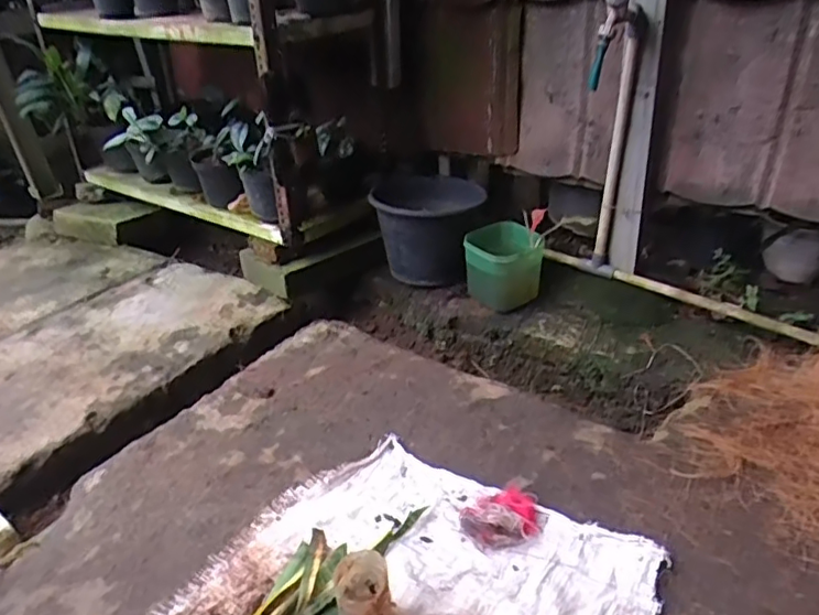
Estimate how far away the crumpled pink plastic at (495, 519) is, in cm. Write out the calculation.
Opposite edges: (464, 531), (536, 499)
Actual span ~ 11.7 cm
Span in pixels = sqrt((536 - 464)**2 + (531 - 499)**2) = 79 px
Focal length ~ 630 px
Distance = focal length * actual span / span in pixels = 630 * 11.7 / 79 = 93.3 cm
